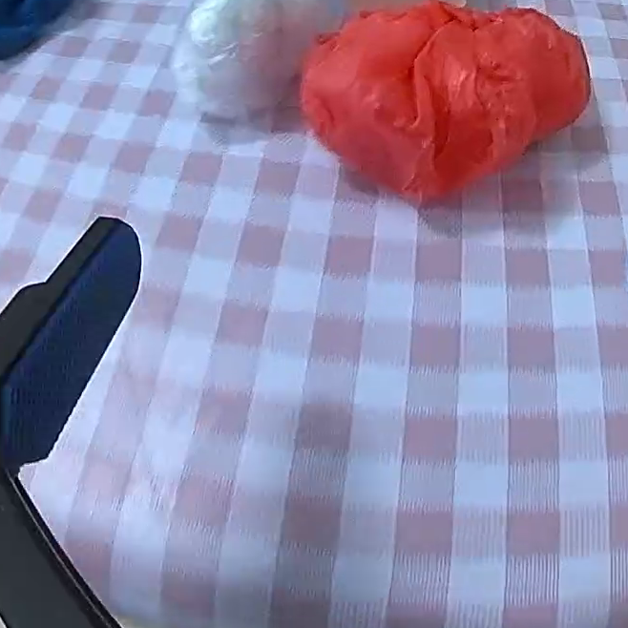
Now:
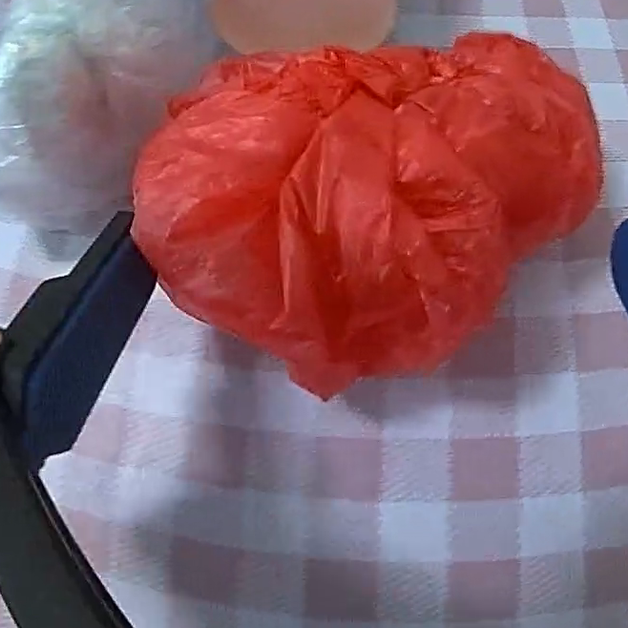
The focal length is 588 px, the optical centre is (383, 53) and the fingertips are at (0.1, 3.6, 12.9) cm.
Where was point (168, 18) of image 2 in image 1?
out of view
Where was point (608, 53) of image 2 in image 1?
[603, 40]
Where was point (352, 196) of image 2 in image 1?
[454, 67]
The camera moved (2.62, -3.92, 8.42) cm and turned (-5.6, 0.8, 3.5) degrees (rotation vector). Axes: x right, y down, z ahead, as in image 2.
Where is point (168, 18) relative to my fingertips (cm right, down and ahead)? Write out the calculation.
Match in image 1: out of view, so can't triangulate
Depth ≈ 14.3 cm
Right of the camera ≈ -5.5 cm
Down from the camera ≈ -0.9 cm
Offset = (right, down, depth) - fingertips = (-5.5, -0.9, 14.3) - (0.1, 3.6, 12.9) = (-5.6, -4.5, 1.4) cm
Would closing now pinch that exact spot? no
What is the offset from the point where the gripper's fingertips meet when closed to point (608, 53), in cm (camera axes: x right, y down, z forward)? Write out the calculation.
Match in image 1: (603, 40)
Lens distortion: small
Corrected for the turn = (603, 40) rotated by (5.6, -0.8, -3.5) degrees = (592, -31)
Disparity in y = -31 - 53 = -84 px
Pixels from centre = -31 - 53 = -84 px
Depth = (focal length · move down - pixels from centre · move ahead) / disparity = (588 · (-3.92) - (-84) · 8.42) / (-84) = (-2304.96 - (-707.28)) / (-84) = -1597.68 / (-84) = 19.0 cm
Right of the camera ≈ 7.6 cm
Down from the camera ≈ 0.0 cm
Offset = (right, down, depth) - fingertips = (7.6, 0.0, 19.0) - (0.1, 3.6, 12.9) = (7.5, -3.6, 6.1) cm
Would closing now pinch that exact spot? no
